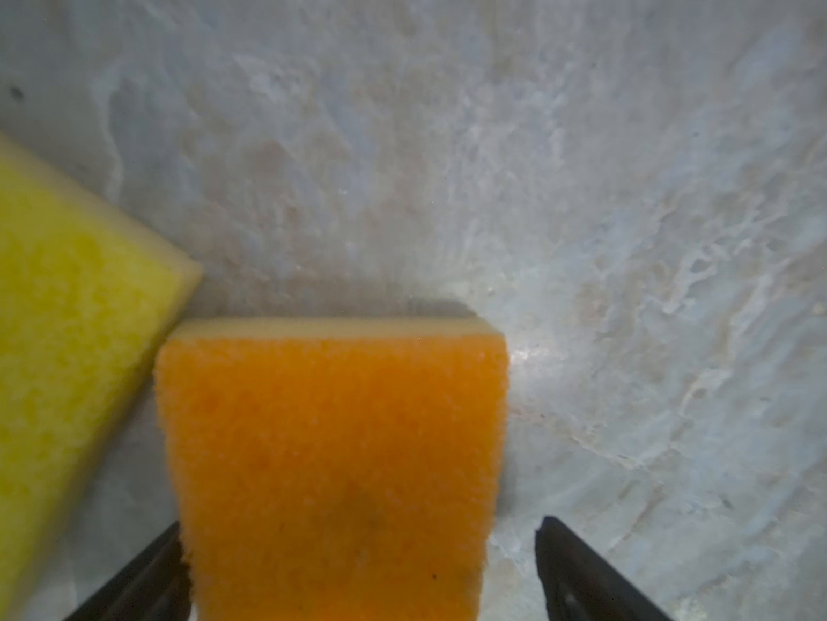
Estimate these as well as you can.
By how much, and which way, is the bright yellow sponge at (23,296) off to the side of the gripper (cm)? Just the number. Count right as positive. -6
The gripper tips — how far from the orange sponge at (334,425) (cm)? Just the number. 4
